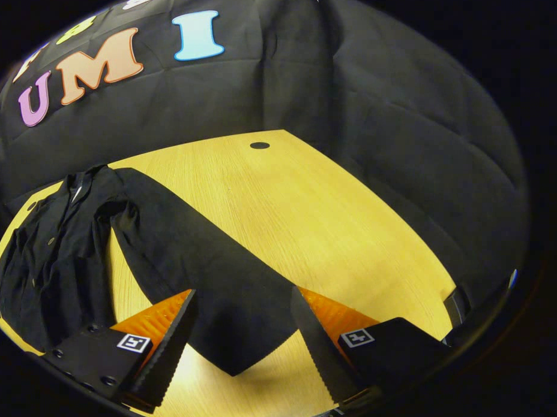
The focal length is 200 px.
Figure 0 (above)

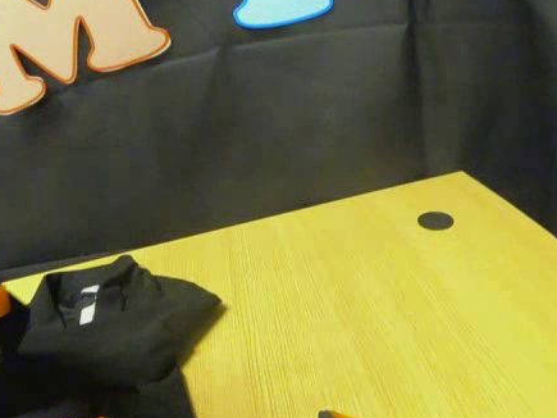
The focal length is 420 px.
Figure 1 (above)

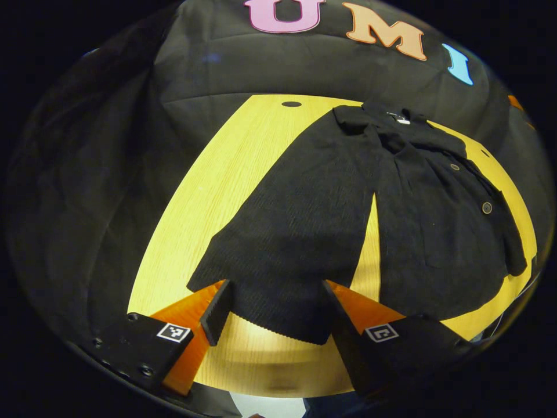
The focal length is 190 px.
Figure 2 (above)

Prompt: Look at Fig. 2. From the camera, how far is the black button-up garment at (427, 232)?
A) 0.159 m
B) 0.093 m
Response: A) 0.159 m

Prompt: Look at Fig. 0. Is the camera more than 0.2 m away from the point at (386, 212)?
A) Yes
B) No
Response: A) Yes

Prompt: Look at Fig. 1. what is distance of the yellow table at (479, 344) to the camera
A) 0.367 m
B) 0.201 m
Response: A) 0.367 m

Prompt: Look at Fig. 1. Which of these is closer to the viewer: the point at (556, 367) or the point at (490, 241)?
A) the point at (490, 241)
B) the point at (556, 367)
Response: B) the point at (556, 367)

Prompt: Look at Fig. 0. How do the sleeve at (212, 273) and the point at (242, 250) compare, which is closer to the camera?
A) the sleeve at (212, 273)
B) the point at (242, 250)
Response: A) the sleeve at (212, 273)

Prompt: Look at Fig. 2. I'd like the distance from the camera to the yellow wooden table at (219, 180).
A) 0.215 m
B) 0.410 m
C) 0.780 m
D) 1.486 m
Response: A) 0.215 m

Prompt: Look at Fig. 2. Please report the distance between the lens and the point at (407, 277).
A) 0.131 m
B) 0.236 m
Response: A) 0.131 m

